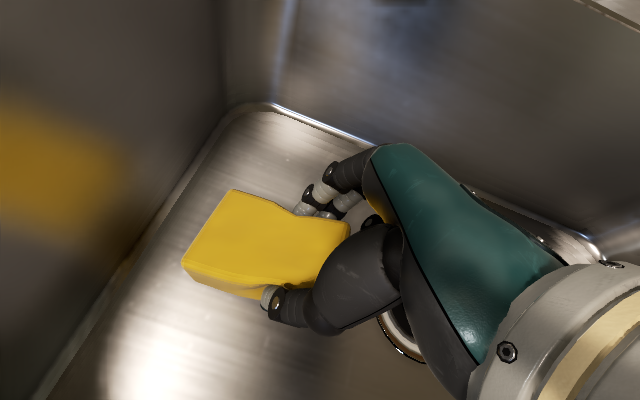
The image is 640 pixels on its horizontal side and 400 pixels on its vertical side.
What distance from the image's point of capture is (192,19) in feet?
0.579

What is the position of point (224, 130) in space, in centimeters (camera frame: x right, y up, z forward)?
(-8.8, 6.4, 27.0)

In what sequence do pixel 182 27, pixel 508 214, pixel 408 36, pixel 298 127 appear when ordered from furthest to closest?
1. pixel 508 214
2. pixel 298 127
3. pixel 408 36
4. pixel 182 27

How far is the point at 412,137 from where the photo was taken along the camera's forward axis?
0.292 metres

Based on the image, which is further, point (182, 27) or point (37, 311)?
point (182, 27)

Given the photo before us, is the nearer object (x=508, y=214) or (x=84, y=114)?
(x=84, y=114)

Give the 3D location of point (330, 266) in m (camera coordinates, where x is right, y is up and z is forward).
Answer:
(0.004, -0.025, 0.110)

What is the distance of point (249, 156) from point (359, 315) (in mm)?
193

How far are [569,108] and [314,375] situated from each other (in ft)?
0.923

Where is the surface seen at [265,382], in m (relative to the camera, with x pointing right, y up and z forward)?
(-0.034, -0.114, 0.184)

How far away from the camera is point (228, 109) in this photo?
277 mm

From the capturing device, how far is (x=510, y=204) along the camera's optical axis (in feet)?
1.071

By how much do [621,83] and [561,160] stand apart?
0.076 m

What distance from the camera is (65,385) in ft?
0.518

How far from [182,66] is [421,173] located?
16.2 cm

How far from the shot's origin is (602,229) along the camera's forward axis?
1.043 feet

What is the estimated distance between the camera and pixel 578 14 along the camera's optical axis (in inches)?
7.48

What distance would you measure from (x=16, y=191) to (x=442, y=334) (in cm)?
14.9

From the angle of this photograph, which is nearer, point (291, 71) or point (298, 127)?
point (291, 71)

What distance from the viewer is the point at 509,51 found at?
0.215m

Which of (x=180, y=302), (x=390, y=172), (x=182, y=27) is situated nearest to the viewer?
(x=390, y=172)

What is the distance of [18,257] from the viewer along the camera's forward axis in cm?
11.7
